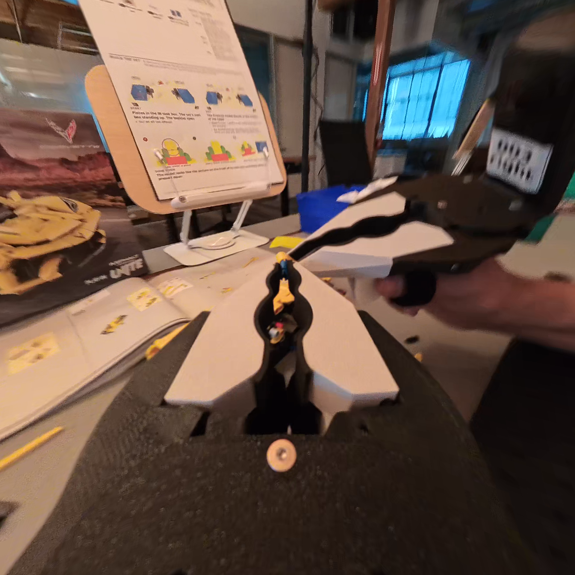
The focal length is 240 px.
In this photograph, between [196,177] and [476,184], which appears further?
[196,177]

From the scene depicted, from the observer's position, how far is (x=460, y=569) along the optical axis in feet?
0.121

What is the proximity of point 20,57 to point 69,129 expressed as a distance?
4300 mm

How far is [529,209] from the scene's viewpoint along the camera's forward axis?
0.152 metres

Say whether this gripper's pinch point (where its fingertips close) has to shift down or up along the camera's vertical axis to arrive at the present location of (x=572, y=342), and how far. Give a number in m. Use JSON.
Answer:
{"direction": "down", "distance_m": 0.060}

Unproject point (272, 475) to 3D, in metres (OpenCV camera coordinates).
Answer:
(-0.003, 0.036, 0.047)

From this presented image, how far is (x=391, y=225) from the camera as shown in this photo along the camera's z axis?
17.4cm

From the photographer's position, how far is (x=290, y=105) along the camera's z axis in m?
4.343

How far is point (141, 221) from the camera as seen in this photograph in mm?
3518

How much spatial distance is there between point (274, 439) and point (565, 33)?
194 millimetres

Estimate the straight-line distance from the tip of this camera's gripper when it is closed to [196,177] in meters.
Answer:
0.401

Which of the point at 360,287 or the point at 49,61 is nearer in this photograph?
the point at 360,287

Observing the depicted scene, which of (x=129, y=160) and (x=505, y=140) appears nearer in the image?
(x=505, y=140)

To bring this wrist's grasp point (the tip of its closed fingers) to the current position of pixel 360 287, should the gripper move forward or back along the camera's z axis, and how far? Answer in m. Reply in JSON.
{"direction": "forward", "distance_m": 0.023}

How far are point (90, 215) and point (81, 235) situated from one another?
3.5 centimetres

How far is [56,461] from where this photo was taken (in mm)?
187

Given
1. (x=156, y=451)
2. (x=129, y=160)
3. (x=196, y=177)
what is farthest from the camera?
(x=196, y=177)

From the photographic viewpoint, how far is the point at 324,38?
423.1 centimetres

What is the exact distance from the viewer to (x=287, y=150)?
4591 mm

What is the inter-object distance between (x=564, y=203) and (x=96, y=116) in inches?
51.56

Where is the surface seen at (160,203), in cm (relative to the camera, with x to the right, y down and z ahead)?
(-22.4, -14.8, 42.6)

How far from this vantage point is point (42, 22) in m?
2.862

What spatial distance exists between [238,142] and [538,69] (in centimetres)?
49.8

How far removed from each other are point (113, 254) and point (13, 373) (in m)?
0.222

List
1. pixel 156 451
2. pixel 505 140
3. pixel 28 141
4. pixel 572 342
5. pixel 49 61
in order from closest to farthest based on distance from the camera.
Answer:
1. pixel 156 451
2. pixel 505 140
3. pixel 572 342
4. pixel 28 141
5. pixel 49 61

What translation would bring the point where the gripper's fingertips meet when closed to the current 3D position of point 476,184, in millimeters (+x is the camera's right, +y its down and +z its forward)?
(136, -60, 21)

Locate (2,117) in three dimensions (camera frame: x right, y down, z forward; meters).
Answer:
(-0.353, -0.210, 0.299)
